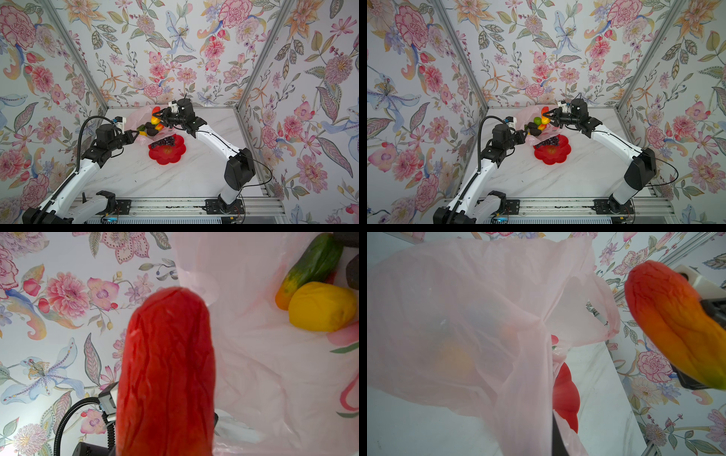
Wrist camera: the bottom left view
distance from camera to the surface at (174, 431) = 6.4 centimeters
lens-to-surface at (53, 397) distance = 56.8 centimeters
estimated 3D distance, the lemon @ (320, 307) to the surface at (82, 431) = 70.3 centimeters
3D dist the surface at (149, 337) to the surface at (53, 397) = 66.1 centimeters
